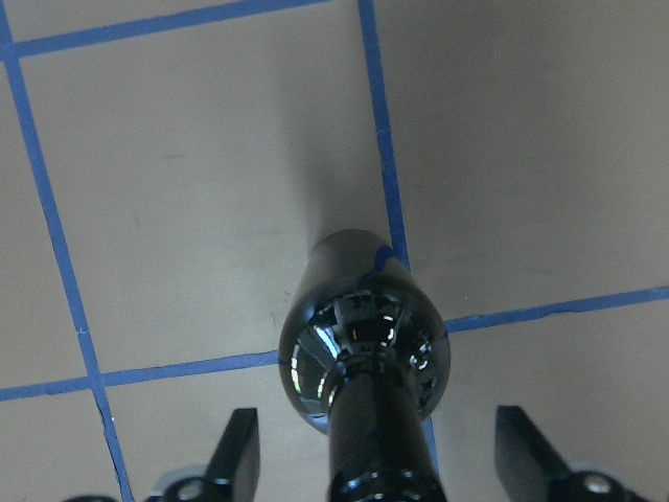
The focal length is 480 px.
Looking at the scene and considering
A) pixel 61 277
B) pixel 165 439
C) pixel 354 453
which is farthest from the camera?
pixel 165 439

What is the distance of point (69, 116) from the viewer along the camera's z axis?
328 millimetres

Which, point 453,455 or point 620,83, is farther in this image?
point 453,455

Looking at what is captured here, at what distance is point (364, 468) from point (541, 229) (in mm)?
277

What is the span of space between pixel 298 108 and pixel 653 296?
0.290m

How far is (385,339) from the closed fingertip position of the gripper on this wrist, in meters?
0.034

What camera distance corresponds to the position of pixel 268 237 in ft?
1.129

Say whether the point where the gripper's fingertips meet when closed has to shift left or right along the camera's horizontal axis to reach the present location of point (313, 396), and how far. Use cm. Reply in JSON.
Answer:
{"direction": "left", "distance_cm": 2.2}

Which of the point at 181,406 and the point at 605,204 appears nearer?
the point at 605,204

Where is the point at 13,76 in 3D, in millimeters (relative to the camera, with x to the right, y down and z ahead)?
(-219, -116, 323)

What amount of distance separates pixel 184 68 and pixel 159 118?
0.038 metres

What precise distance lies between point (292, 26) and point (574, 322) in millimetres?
289

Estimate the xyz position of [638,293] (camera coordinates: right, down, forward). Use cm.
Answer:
(21.9, 3.2, 35.2)

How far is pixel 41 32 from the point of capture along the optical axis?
318 mm

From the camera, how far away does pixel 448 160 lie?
33.4 cm

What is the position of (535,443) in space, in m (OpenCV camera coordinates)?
(0.051, 0.051, 0.126)

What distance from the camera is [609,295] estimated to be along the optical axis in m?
0.353

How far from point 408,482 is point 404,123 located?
0.861 ft

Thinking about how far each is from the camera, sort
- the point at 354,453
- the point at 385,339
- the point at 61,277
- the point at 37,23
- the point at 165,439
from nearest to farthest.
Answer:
the point at 354,453, the point at 385,339, the point at 37,23, the point at 61,277, the point at 165,439

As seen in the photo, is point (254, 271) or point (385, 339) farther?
point (254, 271)

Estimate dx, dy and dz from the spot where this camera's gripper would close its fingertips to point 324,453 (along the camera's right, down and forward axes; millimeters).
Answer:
(-23, 100, 216)

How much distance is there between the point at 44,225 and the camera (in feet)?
1.122

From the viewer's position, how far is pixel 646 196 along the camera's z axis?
1.114ft

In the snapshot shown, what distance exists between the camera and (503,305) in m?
0.354

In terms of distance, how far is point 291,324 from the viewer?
196 mm

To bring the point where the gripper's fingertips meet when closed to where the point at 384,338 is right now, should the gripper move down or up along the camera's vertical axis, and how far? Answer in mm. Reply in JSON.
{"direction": "up", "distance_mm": 25}

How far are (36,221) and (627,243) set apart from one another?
16.60 inches
